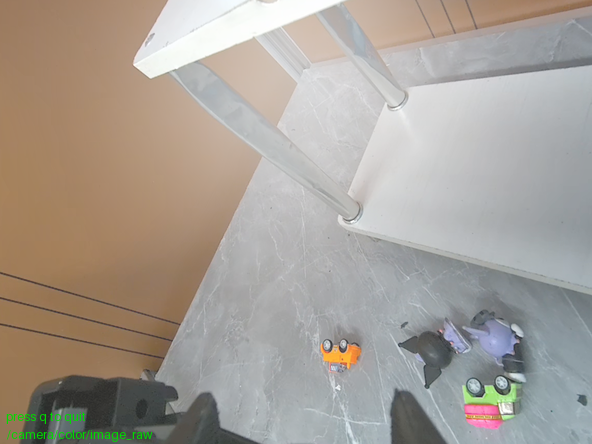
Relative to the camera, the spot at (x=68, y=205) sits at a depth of 0.60 m.
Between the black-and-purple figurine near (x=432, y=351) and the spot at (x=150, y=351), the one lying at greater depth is the spot at (x=150, y=351).
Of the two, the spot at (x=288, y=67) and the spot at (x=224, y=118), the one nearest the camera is the spot at (x=224, y=118).
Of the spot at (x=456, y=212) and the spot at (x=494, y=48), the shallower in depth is the spot at (x=456, y=212).
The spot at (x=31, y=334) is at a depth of 0.61 m.
